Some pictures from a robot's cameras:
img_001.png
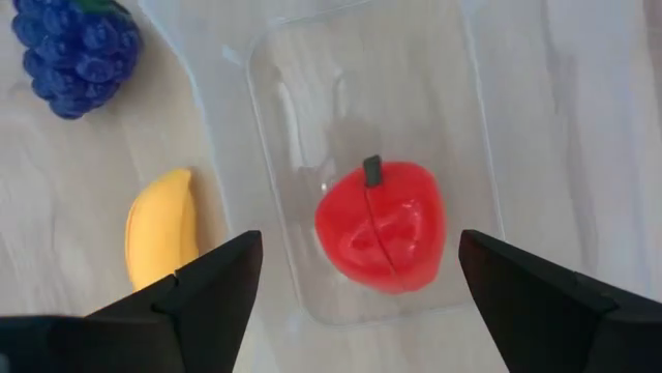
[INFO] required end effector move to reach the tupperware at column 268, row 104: left by 1.8 inches; up by 1.5 inches; forward by 3.5 inches
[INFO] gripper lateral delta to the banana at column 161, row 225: left by 3.6 inches
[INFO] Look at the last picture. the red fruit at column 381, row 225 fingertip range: 0.8 inches
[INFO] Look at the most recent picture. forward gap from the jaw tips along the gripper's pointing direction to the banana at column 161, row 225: 1.9 inches
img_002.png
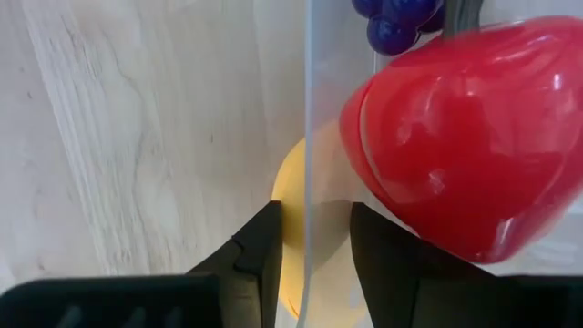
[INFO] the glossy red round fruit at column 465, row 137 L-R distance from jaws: right by 1.2 inches
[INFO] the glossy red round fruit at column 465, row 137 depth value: 2.7 inches
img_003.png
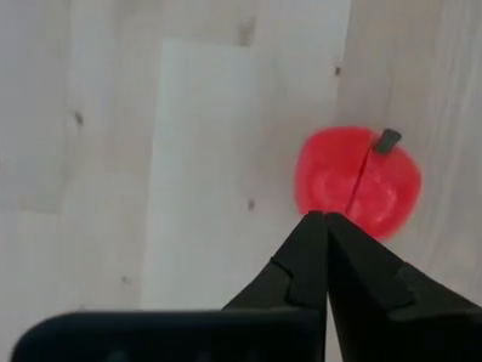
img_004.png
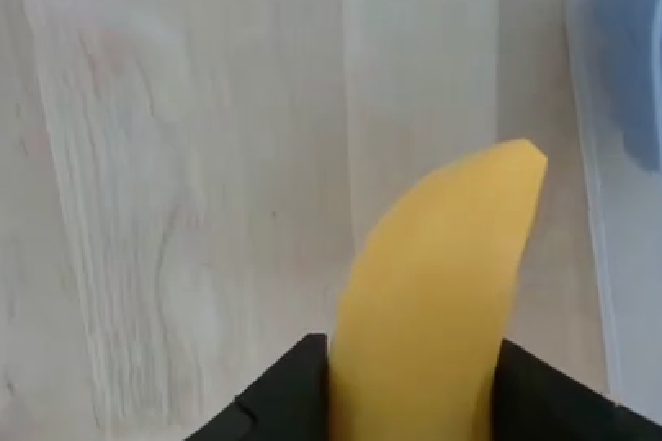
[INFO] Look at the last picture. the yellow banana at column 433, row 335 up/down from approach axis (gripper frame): up by 0.6 inches
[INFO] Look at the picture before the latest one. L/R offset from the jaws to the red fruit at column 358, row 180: right by 0.7 inches
